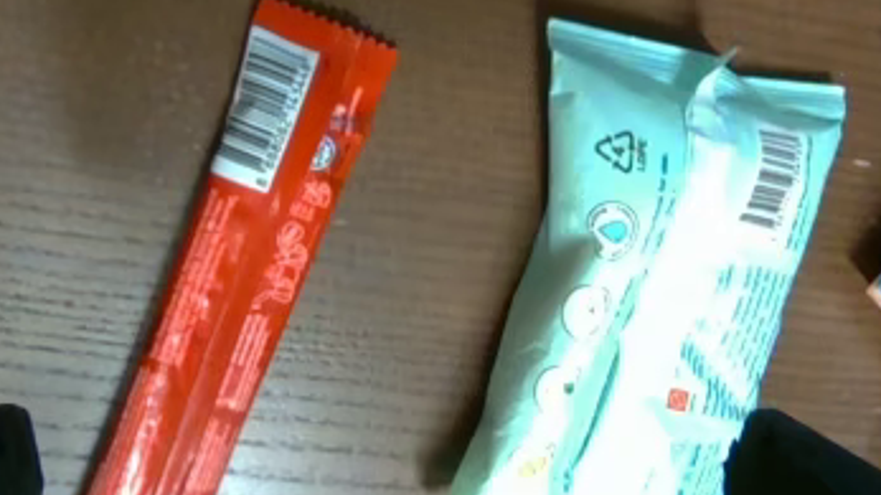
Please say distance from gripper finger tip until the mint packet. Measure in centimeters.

Around 11.6 centimeters.

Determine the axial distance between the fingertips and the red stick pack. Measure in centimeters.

Around 8.2 centimeters.

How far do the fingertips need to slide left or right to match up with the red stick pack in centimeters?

Left by 2.8 centimeters.

